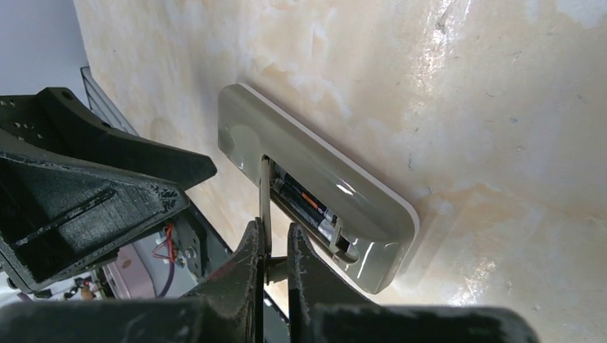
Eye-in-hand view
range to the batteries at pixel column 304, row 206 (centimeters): 16.5
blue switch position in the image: can't see any blue switch
